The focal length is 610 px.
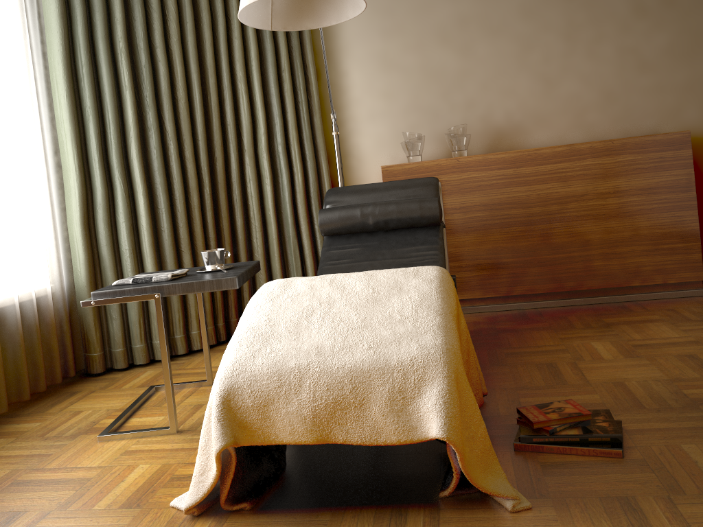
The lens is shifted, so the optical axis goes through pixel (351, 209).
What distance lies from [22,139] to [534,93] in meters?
2.86

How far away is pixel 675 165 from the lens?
3258 millimetres

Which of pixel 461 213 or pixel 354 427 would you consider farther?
pixel 461 213

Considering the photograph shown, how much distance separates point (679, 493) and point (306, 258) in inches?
99.2

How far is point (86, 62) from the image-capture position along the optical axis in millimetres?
2969

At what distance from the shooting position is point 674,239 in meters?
3.28

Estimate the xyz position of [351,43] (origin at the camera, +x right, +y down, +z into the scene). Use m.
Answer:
(0.00, -1.08, 3.95)

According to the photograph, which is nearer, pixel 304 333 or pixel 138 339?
pixel 304 333

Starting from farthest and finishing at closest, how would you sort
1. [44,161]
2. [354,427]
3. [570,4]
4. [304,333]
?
[570,4] → [44,161] → [304,333] → [354,427]

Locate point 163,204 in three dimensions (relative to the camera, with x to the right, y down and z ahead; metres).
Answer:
(-0.98, -0.02, 3.15)

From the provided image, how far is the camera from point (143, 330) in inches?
121

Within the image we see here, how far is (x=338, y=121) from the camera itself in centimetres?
399

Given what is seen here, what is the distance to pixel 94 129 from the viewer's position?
2.98 meters

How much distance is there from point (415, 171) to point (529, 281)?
0.89 meters

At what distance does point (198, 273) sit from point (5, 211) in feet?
3.01

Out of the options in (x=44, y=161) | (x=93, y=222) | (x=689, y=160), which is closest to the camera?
(x=44, y=161)

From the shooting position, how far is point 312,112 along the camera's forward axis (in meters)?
3.77

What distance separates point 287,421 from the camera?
1443 millimetres

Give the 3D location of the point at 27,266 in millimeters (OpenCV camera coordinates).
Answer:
(-1422, 253, 2658)

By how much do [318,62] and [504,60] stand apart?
3.91 feet

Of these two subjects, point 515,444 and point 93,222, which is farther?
point 93,222

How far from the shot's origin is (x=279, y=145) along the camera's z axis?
11.9ft

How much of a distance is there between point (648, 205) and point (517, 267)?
77 cm
